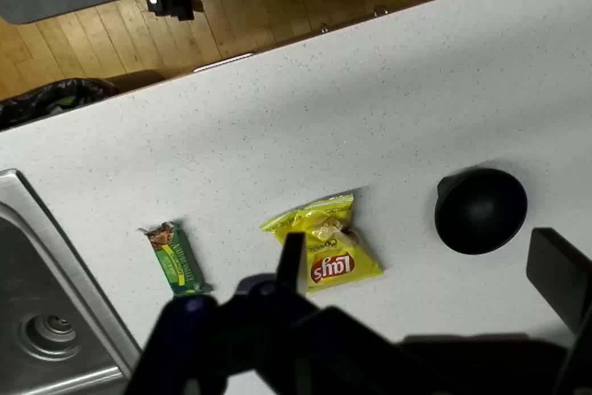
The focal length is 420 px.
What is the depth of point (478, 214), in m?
0.583
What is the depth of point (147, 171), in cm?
52.9
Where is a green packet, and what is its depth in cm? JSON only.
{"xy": [170, 246], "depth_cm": 55.0}
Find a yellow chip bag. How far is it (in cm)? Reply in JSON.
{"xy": [339, 264], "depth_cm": 57.4}
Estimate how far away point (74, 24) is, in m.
1.185
